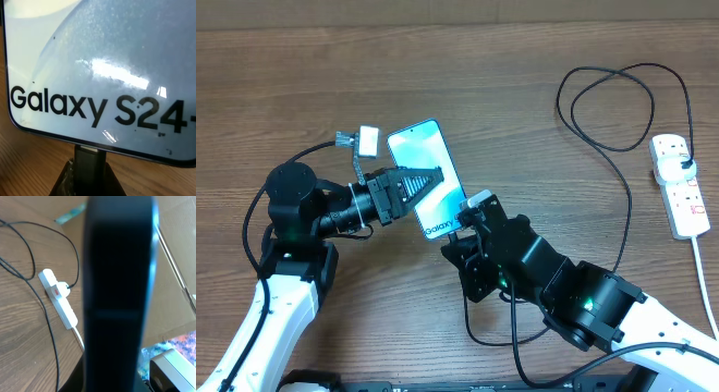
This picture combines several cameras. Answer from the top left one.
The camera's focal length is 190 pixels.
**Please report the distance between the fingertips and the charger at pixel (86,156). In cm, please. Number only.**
3.0

